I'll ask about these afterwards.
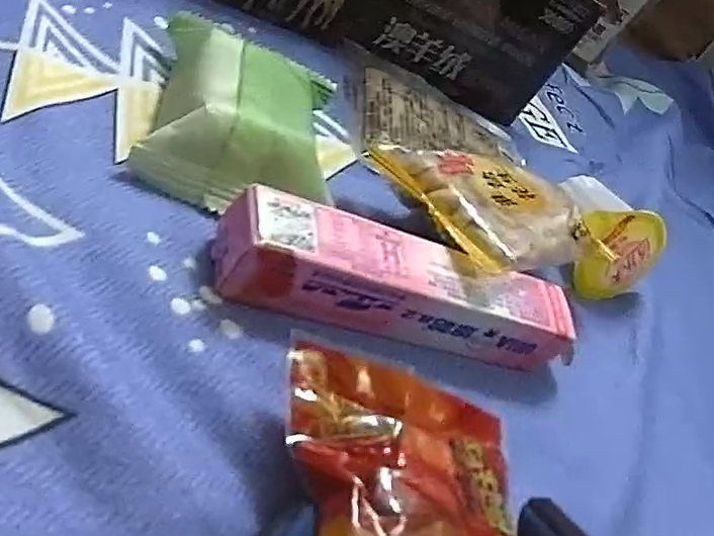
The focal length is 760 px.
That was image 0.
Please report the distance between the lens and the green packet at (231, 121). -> 7.9 in
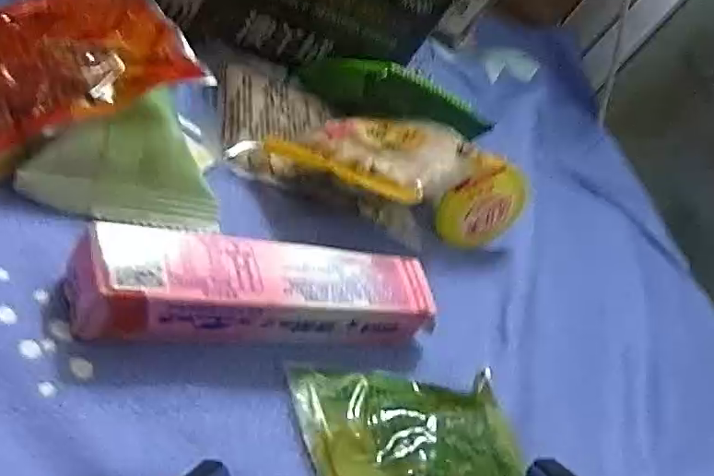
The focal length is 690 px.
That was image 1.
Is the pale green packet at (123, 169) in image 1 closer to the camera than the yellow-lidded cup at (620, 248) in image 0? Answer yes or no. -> yes
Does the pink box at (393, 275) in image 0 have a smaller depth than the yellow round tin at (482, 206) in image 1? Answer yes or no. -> yes
